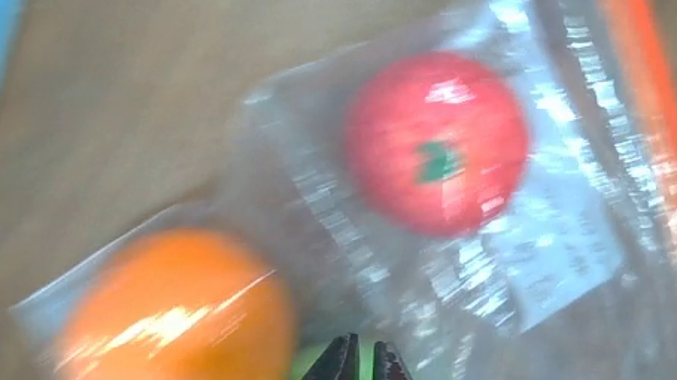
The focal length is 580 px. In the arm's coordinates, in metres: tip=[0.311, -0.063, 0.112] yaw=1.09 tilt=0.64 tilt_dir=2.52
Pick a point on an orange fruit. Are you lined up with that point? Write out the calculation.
Orange fruit: at (176, 347)
Where the gripper would land, going straight down: (350, 266)
Gap right in the picture ≈ -0.056 m
Gap up in the picture ≈ -0.011 m
Picture right, in the arm's axes = (cos(yaw), sin(yaw)) = (cos(1.09), sin(1.09)) = (0.462, 0.887)
Picture up, in the arm's axes = (-sin(yaw), cos(yaw)) = (-0.887, 0.462)
Move = gap right · picture right + gap up · picture up = -0.056 · (0.462, 0.887) + (-0.011) · (-0.887, 0.462) = (-0.016, -0.055) m
New position = tip + move = (0.311, -0.063) + (-0.016, -0.055) = (0.295, -0.118) m
Length of the move = √((-0.016)² + (-0.055)²) = 0.057 m
Lined up (within 0.02 m)? 0.057 ≥ 0.02, so no
